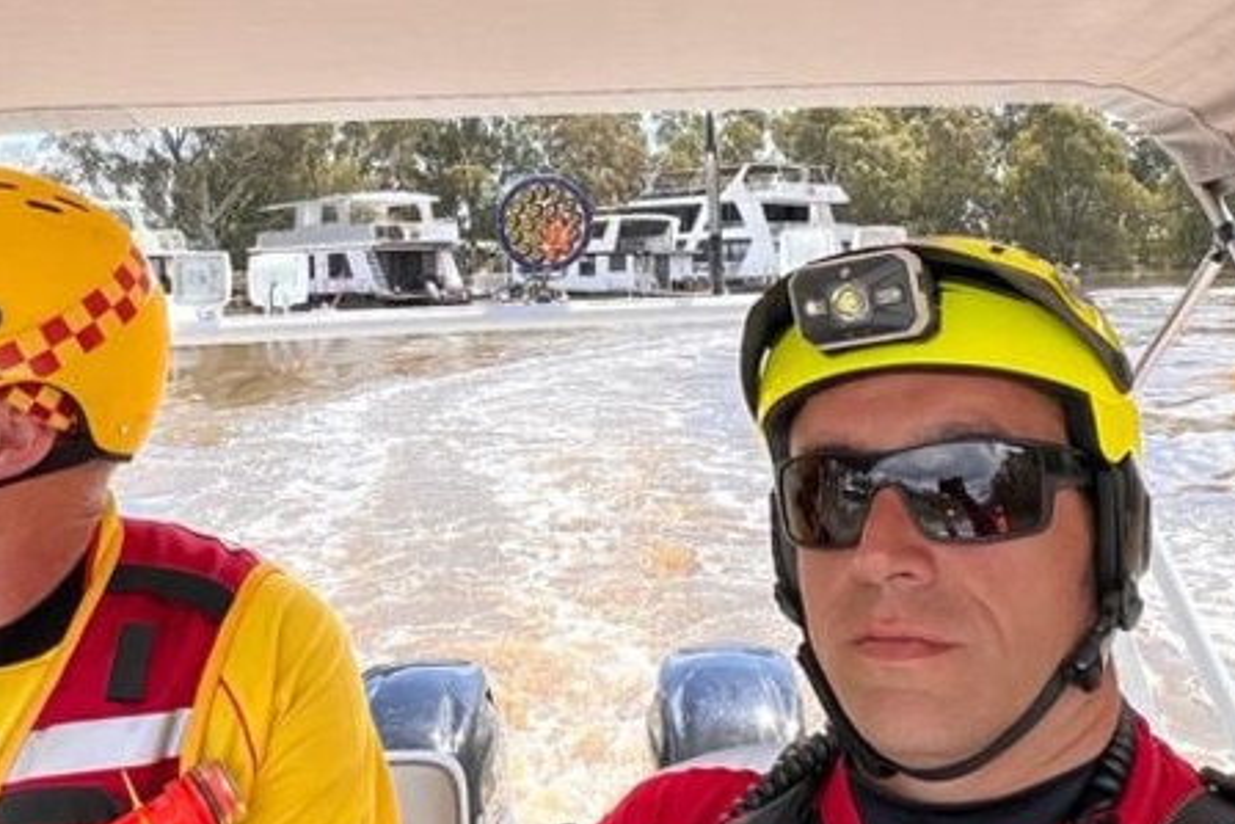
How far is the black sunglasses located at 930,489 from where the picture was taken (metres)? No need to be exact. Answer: 0.99 m
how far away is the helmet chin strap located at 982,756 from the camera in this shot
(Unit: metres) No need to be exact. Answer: 0.94 m
